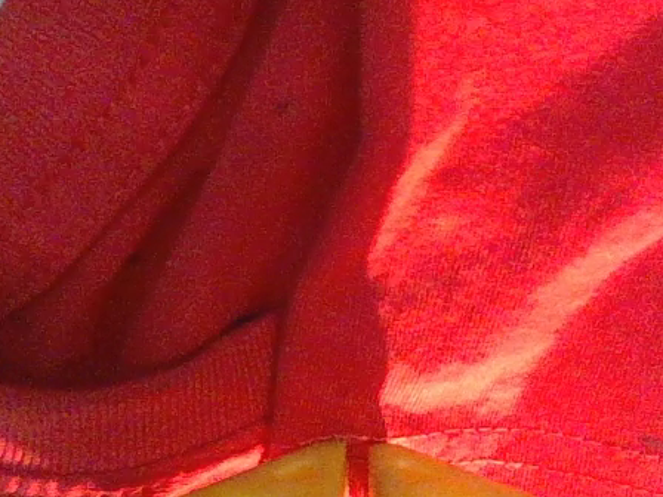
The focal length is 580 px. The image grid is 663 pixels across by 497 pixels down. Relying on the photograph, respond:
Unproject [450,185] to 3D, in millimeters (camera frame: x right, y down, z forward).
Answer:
(16, -8, 77)

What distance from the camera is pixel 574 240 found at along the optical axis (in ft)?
0.26

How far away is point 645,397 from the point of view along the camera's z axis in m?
0.09

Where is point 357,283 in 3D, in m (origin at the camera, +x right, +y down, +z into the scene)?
(0.004, 0.005, 0.080)

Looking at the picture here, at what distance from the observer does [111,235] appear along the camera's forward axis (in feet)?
0.25

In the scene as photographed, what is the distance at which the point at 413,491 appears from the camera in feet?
0.23

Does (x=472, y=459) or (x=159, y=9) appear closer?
(x=159, y=9)

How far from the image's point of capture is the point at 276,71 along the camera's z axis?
7.3cm

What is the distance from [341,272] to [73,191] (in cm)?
3.6

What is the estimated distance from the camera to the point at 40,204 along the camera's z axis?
7.4 cm

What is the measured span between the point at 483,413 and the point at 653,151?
1.82 inches

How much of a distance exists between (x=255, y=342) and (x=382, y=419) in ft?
0.07

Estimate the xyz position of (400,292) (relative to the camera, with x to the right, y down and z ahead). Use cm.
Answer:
(1.0, 0.6, 8.0)

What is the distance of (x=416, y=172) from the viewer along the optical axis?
0.246ft

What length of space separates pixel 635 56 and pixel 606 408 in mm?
53

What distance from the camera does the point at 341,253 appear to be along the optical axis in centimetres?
7.8

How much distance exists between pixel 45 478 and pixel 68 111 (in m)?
0.05

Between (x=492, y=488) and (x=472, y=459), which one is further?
(x=472, y=459)

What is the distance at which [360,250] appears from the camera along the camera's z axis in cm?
7.8

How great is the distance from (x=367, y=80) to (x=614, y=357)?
5.7cm
